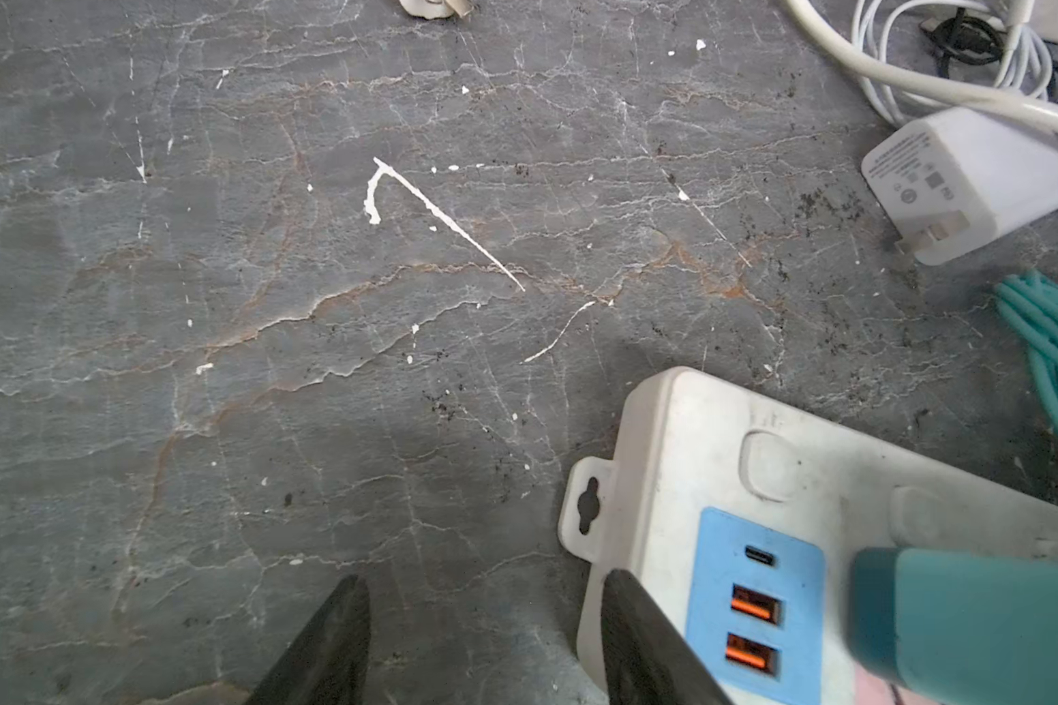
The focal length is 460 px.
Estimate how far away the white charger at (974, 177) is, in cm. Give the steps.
Physical size ≈ 4.7 cm
Endpoints: (942, 111), (1003, 235)
Size in pixels = √((1003 - 942)² + (235 - 111)²) = 138 px
Depth = focal length · physical size / size in pixels = 460 · 4.7 / 138 = 15.7 cm
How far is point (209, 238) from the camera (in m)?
0.148
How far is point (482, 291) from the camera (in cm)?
15.5
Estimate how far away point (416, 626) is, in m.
0.123
